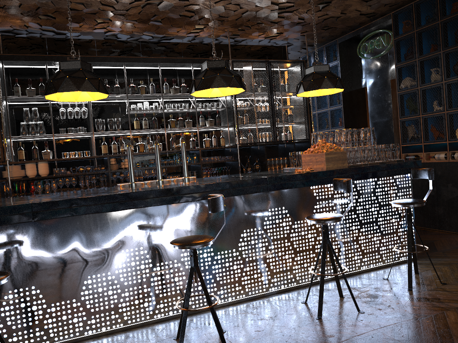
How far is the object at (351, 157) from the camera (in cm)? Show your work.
Edge pixels: (350, 147), (352, 164)
True span: about 19.6 cm
Span in pixels = sqrt((352 - 350)^2 + (164 - 147)^2) = 17 px
Focal length: about 400 px
Distance from the camera = focal length * true span / span in pixels = 400 * 19.6 / 17 = 461.2 cm
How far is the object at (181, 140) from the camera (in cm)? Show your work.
Edge pixels: (182, 133), (181, 146)
True span: about 22.4 cm
Span in pixels = sqrt((182 - 181)^2 + (146 - 133)^2) = 13 px
Distance from the camera = focal length * true span / span in pixels = 400 * 22.4 / 13 = 689.2 cm
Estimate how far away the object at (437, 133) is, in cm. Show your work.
Edge pixels: (430, 129), (444, 138)
True span: about 25.9 cm
Span in pixels = sqrt((444 - 430)^2 + (138 - 129)^2) = 17 px
Distance from the camera = focal length * true span / span in pixels = 400 * 25.9 / 17 = 609.4 cm
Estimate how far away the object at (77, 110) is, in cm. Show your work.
Edge pixels: (76, 102), (78, 118)
True span: about 25.4 cm
Span in pixels = sqrt((78 - 76)^2 + (118 - 102)^2) = 16 px
Distance from the camera = focal length * true span / span in pixels = 400 * 25.4 / 16 = 635.0 cm
